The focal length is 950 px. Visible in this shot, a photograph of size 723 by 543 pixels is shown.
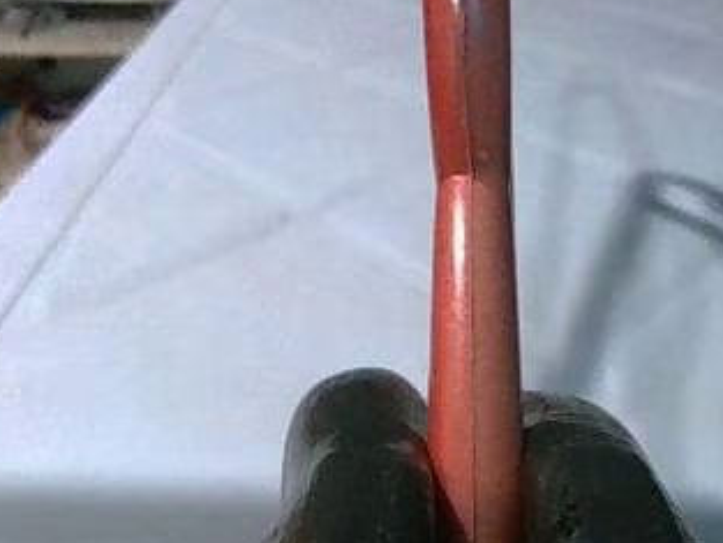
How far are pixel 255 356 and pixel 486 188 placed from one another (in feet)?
0.471

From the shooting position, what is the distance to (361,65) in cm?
46.3

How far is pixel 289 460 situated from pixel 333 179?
0.249m

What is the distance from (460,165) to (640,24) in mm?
498

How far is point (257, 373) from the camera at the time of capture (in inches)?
8.92

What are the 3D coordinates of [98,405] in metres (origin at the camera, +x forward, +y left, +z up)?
(0.211, 0.060, -0.031)

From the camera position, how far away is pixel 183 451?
0.654ft

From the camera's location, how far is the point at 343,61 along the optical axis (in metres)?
0.472

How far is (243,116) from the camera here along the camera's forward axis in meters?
0.392

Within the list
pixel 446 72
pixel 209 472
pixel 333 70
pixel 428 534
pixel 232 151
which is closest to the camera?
pixel 428 534

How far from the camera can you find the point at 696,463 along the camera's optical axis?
20.1cm

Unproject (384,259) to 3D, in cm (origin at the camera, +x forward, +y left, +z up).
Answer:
(28.0, -0.6, 0.3)

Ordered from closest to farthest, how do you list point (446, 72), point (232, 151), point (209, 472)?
point (446, 72) < point (209, 472) < point (232, 151)

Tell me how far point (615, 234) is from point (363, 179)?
91 mm

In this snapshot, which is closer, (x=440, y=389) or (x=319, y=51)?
(x=440, y=389)

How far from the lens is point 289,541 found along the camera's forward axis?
0.066 m

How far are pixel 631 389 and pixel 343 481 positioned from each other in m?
0.167

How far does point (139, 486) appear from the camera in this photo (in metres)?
0.197

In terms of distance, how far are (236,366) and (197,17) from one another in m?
0.369

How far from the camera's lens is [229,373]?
22.6cm

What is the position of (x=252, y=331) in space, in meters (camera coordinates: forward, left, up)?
(0.243, 0.028, -0.016)

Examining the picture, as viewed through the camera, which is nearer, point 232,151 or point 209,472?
point 209,472
